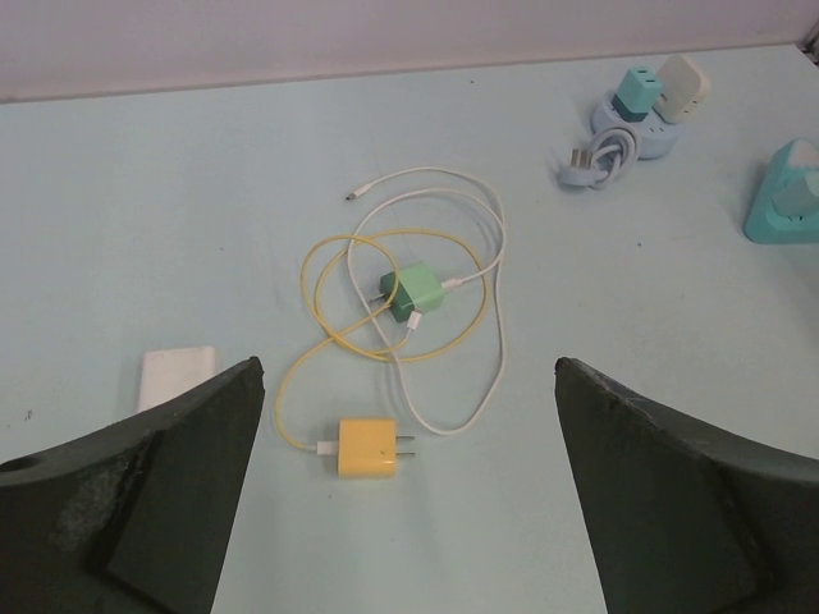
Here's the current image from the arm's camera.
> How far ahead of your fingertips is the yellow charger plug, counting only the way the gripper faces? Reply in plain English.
2.9 inches along the approach axis.
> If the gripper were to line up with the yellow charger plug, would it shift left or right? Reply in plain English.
Easy: left.
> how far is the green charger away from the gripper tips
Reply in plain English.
approx 11.3 inches
